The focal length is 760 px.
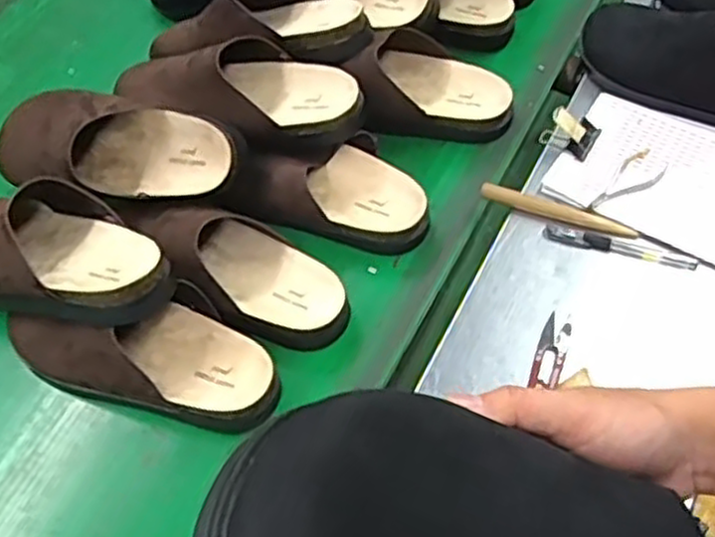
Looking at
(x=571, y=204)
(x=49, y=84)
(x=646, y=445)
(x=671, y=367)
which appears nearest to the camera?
(x=646, y=445)

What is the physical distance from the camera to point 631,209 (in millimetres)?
740

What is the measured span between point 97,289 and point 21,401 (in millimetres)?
162

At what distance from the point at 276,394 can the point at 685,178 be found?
1.513ft

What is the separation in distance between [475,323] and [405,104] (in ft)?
0.850

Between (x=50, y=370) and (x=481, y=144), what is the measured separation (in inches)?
19.01

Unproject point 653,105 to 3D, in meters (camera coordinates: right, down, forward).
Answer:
(0.327, -0.180, 0.807)

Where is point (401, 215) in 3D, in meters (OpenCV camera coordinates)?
(0.046, -0.054, 0.773)

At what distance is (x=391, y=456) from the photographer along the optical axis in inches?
10.12

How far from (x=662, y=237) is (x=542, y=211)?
0.396 feet

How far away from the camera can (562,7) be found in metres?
0.955

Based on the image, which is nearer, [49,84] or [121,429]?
[121,429]

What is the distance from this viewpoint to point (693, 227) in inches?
28.38

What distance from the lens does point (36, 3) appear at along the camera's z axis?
1039 millimetres

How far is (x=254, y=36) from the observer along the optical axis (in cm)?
80.3

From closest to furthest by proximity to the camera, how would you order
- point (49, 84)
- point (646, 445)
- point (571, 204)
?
1. point (646, 445)
2. point (571, 204)
3. point (49, 84)

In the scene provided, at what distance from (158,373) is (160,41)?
41.6 centimetres

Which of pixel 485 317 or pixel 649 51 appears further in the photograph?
pixel 649 51

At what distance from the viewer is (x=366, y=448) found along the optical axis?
0.255 metres

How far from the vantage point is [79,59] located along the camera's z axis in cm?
96.8

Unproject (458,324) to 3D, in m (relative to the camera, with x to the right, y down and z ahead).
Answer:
(0.096, 0.053, 0.708)

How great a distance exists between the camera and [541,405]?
1.078 ft

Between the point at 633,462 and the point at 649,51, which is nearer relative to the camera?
the point at 633,462
